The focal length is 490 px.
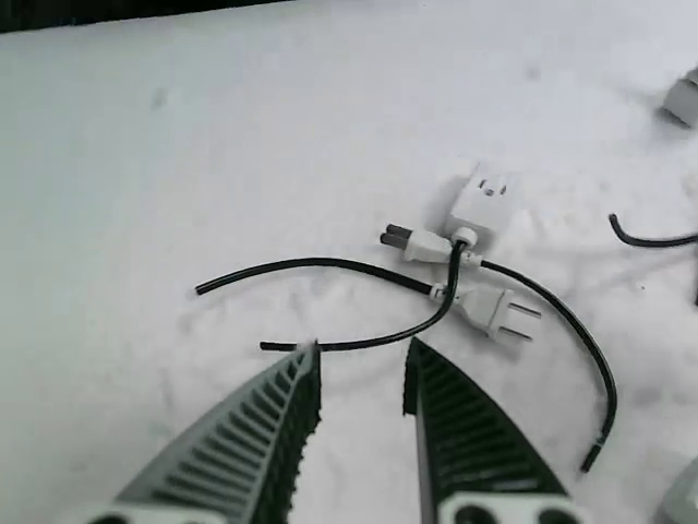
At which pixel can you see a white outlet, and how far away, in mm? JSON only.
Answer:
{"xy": [485, 199], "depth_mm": 241}

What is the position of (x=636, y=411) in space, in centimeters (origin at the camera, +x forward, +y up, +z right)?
(19.5, -6.0, 11.6)

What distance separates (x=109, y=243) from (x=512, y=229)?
195 millimetres

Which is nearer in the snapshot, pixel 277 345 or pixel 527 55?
pixel 277 345

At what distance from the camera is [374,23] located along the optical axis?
12.11 inches

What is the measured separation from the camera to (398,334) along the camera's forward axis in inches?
8.34

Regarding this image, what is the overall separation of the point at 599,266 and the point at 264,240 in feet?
0.51

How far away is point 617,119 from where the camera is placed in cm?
26.3

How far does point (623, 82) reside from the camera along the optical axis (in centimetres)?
27.5

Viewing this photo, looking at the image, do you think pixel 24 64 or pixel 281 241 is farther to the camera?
pixel 24 64

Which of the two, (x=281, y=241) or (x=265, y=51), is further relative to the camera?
(x=265, y=51)

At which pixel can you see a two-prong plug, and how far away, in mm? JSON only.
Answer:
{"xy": [496, 311], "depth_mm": 213}

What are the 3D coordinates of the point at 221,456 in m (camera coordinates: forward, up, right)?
(0.090, -0.036, -0.021)

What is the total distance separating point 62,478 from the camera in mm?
194

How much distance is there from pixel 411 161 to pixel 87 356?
179mm

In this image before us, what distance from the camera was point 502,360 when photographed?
206mm

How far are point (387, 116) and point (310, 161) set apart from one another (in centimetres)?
5.1

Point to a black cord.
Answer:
[365, 342]

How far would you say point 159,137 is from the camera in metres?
0.28

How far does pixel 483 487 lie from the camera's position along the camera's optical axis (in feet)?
0.27
